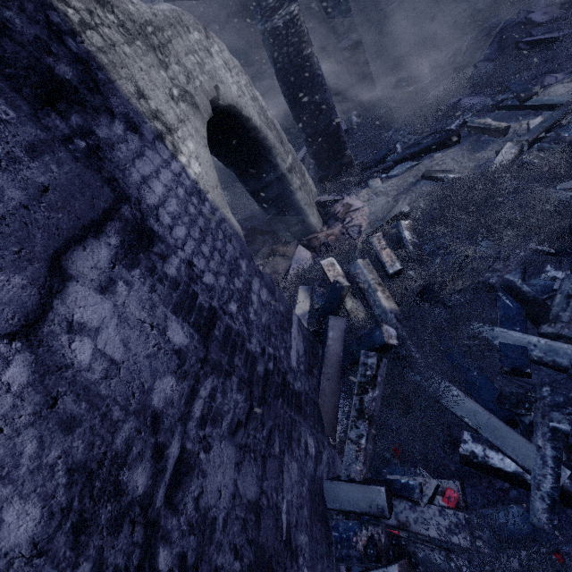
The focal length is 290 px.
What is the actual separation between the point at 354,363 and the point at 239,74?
4519 mm

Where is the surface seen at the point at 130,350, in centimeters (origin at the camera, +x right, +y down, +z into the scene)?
(-71, 29, 130)

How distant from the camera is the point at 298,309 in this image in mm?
4094

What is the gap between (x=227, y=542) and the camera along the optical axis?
144cm

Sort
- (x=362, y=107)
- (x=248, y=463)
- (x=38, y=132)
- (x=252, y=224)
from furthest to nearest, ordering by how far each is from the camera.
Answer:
(x=362, y=107)
(x=252, y=224)
(x=248, y=463)
(x=38, y=132)

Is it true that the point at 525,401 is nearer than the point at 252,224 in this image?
Yes

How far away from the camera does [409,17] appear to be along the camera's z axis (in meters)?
8.80

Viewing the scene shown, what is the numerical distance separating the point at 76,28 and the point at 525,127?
6245 mm

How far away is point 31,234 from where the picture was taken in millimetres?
1073

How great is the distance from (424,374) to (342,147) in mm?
5335

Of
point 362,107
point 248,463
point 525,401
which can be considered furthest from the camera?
point 362,107

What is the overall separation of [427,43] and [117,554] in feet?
42.9

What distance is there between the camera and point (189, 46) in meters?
3.10

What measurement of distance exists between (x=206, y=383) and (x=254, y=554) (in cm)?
95

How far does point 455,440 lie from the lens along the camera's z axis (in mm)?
2570

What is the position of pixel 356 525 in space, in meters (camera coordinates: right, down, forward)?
(0.54, 1.86, 2.22)

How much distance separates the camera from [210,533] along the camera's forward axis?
1.37 metres

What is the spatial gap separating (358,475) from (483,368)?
1458 mm

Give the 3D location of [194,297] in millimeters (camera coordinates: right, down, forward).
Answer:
(-577, 70, 1801)

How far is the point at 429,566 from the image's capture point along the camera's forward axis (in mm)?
2014

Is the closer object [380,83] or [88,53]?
[88,53]

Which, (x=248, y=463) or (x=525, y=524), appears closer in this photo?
(x=248, y=463)

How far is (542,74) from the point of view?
5.75 meters
